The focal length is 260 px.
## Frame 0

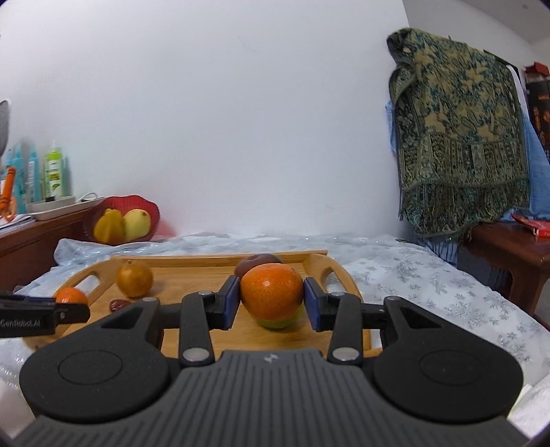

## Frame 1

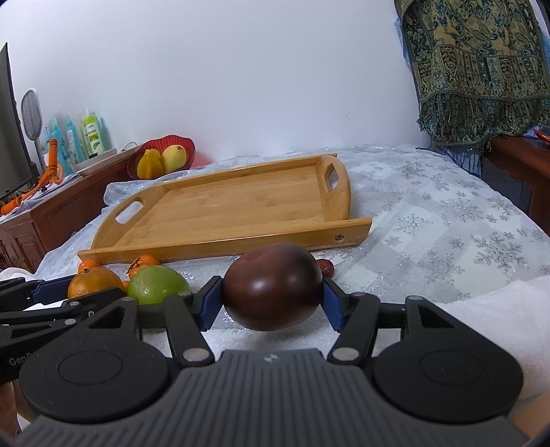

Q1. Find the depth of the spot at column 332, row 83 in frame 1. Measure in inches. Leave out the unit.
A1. 26.2

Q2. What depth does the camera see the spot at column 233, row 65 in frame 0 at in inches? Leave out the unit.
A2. 25.8

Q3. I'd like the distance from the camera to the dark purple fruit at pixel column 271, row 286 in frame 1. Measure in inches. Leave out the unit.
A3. 4.6

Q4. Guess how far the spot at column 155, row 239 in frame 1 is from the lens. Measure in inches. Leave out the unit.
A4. 12.7

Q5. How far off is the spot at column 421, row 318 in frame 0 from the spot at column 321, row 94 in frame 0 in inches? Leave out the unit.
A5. 28.5

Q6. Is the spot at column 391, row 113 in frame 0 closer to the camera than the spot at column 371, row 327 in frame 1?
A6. no

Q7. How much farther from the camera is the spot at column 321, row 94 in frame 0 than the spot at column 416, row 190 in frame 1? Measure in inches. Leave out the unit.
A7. 13.9

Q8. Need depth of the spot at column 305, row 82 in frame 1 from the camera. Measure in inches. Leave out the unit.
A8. 26.6

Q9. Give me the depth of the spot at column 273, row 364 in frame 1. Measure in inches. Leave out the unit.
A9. 2.1

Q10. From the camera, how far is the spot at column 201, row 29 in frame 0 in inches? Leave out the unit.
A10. 24.6

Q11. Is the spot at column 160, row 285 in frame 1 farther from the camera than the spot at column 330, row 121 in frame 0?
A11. no

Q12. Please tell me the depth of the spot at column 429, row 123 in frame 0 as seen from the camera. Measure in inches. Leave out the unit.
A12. 22.3

